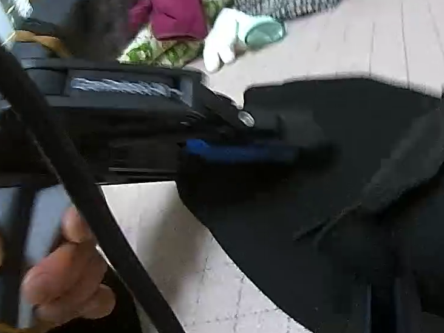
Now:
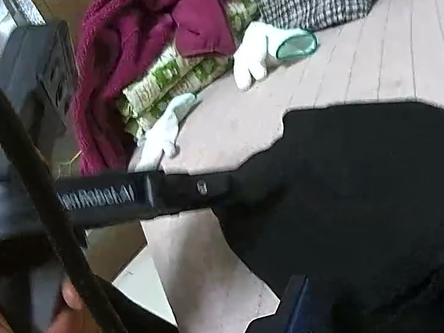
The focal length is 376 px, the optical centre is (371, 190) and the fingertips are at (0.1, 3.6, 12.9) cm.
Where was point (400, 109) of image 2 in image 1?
[349, 84]
